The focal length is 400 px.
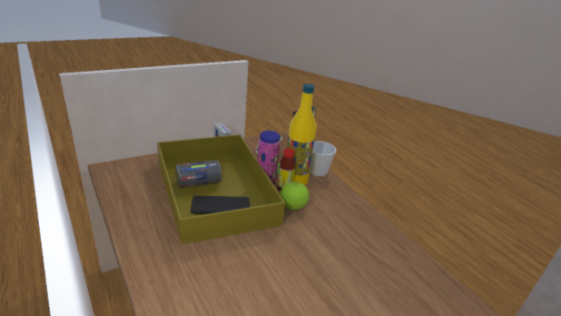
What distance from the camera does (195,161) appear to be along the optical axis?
1.27 meters

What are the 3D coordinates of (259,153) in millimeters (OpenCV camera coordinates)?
(-63, -14, 1153)

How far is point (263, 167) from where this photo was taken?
1.16 meters

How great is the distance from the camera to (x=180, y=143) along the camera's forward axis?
48.30 inches

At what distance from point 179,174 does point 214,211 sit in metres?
0.15

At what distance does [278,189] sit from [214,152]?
0.842 ft

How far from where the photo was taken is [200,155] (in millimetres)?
1273

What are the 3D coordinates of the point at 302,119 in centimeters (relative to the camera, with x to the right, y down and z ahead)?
(5.9, -10.5, 110.5)

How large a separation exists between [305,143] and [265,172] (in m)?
0.15

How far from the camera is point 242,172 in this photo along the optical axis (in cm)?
123.7

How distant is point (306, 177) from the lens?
119.9 centimetres

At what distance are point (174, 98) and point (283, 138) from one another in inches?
19.31

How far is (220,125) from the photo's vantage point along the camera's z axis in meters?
1.32

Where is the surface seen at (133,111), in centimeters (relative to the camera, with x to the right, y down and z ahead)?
(-56.8, -18.0, 156.0)

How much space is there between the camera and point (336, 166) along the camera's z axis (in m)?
2.90

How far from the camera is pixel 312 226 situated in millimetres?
1045
